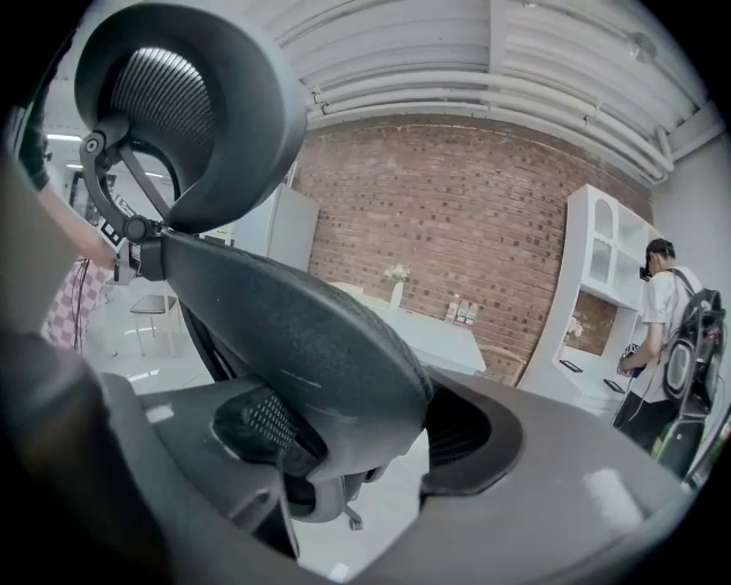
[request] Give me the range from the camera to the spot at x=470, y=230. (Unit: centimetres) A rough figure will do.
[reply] 115
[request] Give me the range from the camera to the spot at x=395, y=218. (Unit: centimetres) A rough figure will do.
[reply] 137
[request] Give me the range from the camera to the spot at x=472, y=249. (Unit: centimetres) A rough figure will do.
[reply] 115
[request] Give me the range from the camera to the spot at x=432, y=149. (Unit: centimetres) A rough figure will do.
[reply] 118
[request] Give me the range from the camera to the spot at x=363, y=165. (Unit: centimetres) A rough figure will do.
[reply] 144
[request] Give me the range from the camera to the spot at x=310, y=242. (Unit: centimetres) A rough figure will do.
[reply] 164
